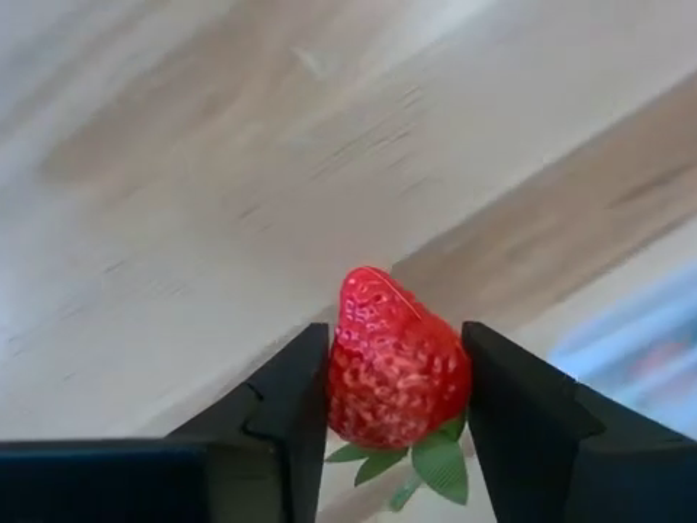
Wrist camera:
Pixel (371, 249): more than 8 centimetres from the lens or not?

yes

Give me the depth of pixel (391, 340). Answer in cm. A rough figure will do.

9 centimetres

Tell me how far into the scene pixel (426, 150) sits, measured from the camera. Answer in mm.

116 millimetres

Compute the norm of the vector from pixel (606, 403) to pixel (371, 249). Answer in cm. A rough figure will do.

7 centimetres

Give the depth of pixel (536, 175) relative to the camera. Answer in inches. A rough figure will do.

5 inches

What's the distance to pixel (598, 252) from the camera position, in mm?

139 millimetres

